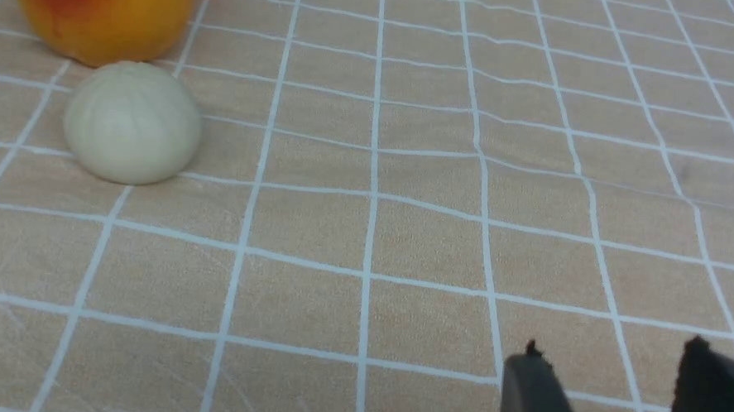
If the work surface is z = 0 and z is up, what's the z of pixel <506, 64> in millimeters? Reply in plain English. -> Its height is 0 millimetres.
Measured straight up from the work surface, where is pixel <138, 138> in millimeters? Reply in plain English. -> It's 25 millimetres up.
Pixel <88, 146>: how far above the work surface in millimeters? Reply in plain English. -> It's 18 millimetres up.
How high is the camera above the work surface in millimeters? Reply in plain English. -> It's 205 millimetres up.
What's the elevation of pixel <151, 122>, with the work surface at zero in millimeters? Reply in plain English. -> Its height is 29 millimetres.
